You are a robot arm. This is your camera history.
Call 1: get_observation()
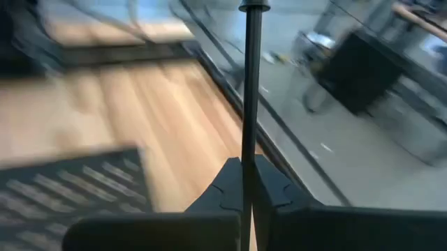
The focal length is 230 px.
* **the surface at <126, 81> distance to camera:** 0.47 meters
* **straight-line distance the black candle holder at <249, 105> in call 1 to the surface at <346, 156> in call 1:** 1.95 meters
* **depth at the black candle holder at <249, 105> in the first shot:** 0.10 meters
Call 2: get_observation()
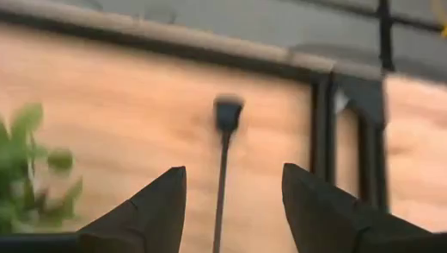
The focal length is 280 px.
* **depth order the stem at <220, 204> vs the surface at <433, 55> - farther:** the surface at <433, 55>
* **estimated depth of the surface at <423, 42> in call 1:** 2.18 meters
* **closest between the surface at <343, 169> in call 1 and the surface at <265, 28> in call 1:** the surface at <343, 169> in call 1
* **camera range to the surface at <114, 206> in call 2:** 0.25 meters
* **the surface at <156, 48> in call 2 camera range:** 0.31 meters
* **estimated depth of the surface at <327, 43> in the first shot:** 2.73 meters
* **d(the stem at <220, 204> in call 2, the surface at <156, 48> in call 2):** 0.18 meters
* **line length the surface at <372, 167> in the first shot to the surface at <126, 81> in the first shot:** 1.95 meters
